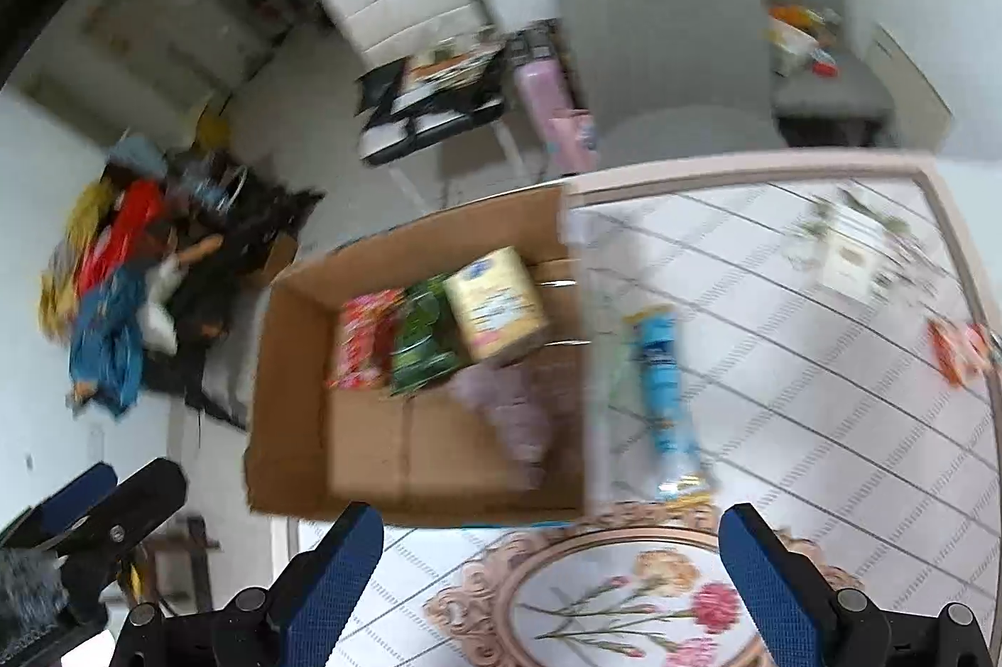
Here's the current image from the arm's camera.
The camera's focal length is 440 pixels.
With an aperture of 0.1 metres, is the gripper too narrow for the cream-yellow pack?
Answer: no
hey, in this photo is the open cardboard box @ column 290, row 358 on the left or right side of the blue packet @ column 663, row 394?
Answer: left
Someone wants to drag the cream-yellow pack to the blue packet @ column 663, row 394. Do they drag it right or left in the picture?
Answer: right
Given the blue packet @ column 663, row 394, is the green packet @ column 422, row 337 left or right of it in the image?
Answer: left
Going by the photo, to move the blue packet @ column 663, row 394 to where the red packet @ column 361, row 337 is, would you go right or left?
Answer: left
